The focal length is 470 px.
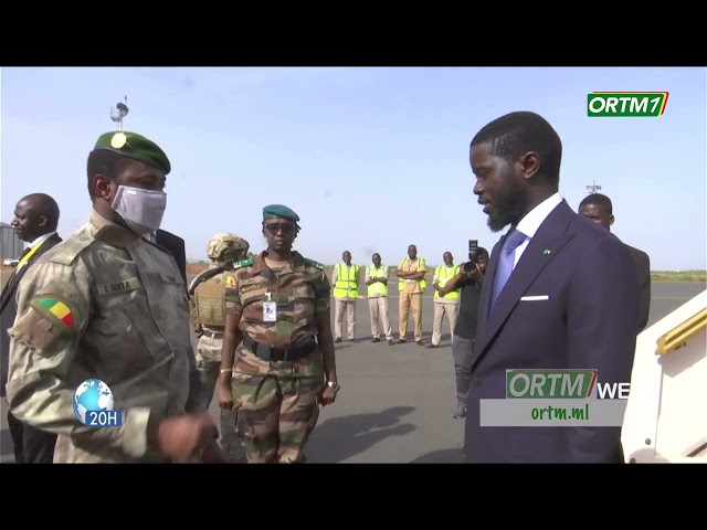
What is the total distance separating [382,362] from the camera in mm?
7125

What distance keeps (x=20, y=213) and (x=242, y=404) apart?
5.86 ft

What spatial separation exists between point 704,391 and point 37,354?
2.06 m

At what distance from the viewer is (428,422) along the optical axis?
15.2 feet

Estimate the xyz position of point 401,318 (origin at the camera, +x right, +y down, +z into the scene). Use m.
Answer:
(0.90, 1.00, 8.86)

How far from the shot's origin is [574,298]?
1.50 m

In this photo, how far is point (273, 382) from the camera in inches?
113

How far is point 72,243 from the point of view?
156 centimetres

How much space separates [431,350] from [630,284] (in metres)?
6.67

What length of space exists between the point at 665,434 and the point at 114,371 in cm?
185

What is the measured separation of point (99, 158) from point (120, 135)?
117mm

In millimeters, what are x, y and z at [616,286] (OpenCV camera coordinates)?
(808, 66, 1455)

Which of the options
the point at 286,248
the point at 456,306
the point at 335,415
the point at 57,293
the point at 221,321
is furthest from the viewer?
the point at 456,306

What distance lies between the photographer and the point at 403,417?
479 cm

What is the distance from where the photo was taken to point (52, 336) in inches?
54.2

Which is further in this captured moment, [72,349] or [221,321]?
[221,321]

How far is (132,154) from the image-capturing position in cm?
169

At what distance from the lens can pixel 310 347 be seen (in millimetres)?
2951

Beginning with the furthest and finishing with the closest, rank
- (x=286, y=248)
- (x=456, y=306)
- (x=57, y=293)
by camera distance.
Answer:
1. (x=456, y=306)
2. (x=286, y=248)
3. (x=57, y=293)

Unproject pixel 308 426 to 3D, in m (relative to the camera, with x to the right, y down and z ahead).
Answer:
(-0.28, 1.01, 2.95)

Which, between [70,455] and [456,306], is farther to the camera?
[456,306]

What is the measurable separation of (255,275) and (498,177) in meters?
1.71
